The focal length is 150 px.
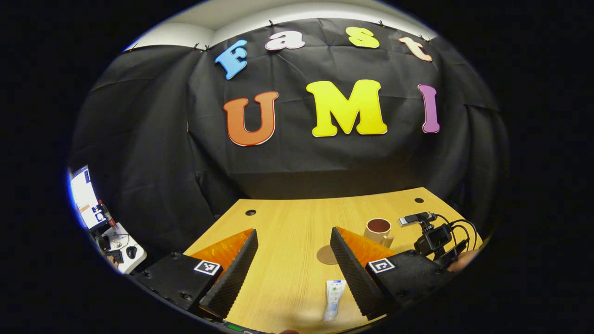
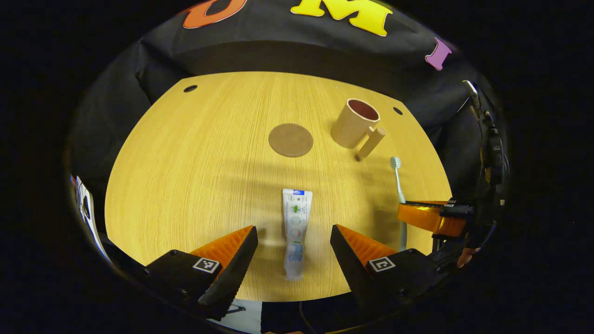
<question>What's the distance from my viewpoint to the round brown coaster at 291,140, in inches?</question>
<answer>11.5 in</answer>
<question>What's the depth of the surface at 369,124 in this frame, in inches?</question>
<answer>9.5 in</answer>
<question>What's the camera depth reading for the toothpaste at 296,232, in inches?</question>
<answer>7.7 in</answer>
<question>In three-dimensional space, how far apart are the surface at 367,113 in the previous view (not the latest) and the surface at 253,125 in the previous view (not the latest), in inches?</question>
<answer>20.8 in</answer>
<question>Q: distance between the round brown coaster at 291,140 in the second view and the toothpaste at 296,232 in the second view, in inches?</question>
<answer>7.7 in</answer>
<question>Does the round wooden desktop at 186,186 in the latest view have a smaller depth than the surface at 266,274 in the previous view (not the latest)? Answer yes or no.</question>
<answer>Yes</answer>
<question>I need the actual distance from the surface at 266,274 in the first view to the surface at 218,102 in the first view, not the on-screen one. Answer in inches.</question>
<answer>34.4 in</answer>
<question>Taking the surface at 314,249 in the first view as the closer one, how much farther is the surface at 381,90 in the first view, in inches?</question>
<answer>3.9 in</answer>
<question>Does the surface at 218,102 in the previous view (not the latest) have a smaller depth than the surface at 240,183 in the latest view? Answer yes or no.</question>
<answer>No</answer>
